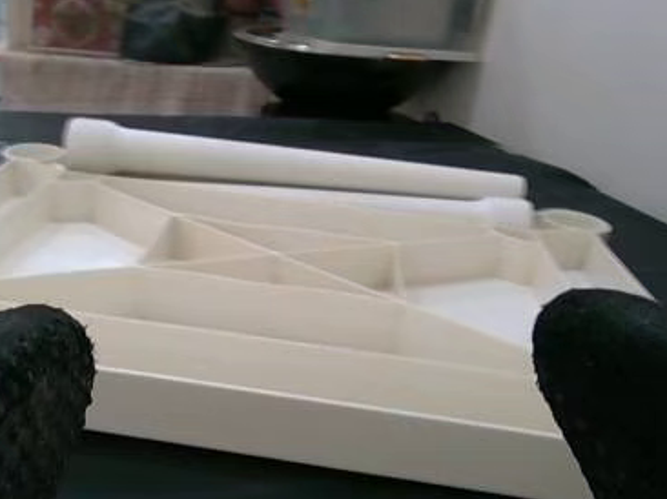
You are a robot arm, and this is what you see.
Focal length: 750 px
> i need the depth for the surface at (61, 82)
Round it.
1.2 m.
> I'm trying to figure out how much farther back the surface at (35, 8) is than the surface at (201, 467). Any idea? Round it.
0.9 m.
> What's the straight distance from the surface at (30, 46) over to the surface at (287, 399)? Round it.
1.1 m.
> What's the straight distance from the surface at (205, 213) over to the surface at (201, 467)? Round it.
0.3 m.
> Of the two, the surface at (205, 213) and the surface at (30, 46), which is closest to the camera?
The surface at (205, 213).
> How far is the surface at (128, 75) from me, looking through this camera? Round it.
1.3 m.
